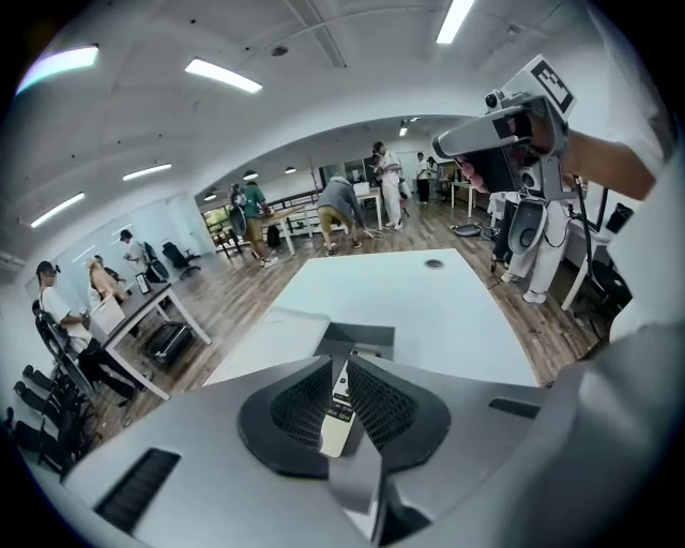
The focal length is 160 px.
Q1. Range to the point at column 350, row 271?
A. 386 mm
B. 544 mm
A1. B.

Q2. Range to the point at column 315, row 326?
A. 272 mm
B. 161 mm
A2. A.

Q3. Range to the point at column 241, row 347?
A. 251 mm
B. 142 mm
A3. A.

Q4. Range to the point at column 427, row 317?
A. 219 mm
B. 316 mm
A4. B.

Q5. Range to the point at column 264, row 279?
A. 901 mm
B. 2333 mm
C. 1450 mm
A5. B.

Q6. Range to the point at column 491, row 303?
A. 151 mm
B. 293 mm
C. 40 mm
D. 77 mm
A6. B.

